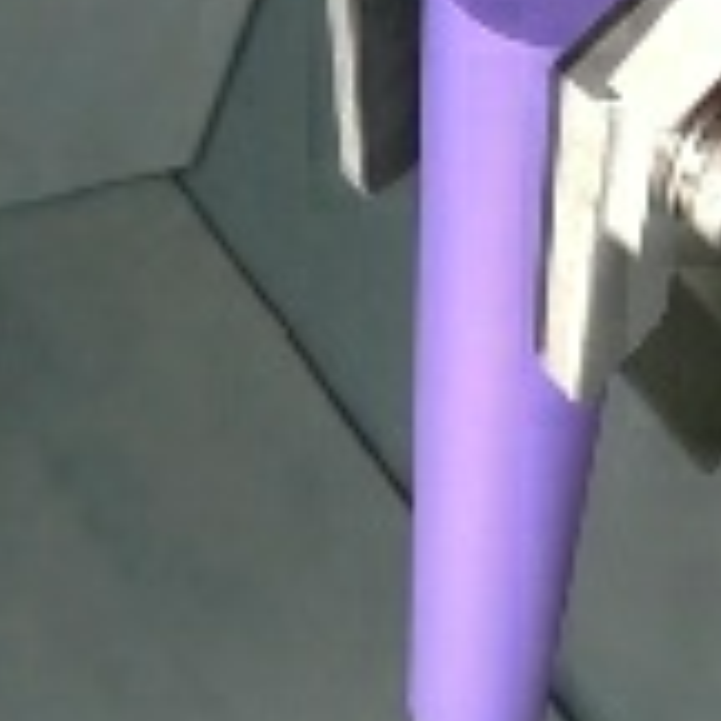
- In this picture, how far from the camera is the peg @ (490, 377) (inches)? Return JSON.
- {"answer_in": 5.8}
- quick q: the spot at pixel (143, 83) under 9 inches from the cam? Return JSON.
- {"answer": false}
- how much further is the spot at pixel (143, 650) than the spot at pixel (510, 710) from the cam
I need it in inches. Return JSON.
- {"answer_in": 11.3}
- please estimate depth for the spot at pixel (337, 677)
I need it in inches. Return JSON.
- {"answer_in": 18.7}
- Camera-to-spot at pixel (323, 524) range (inches)? Return JSON.
- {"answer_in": 19.8}
- Quick sanity check: the spot at pixel (116, 604) more than 34 inches out from the camera? Return JSON.
- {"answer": false}
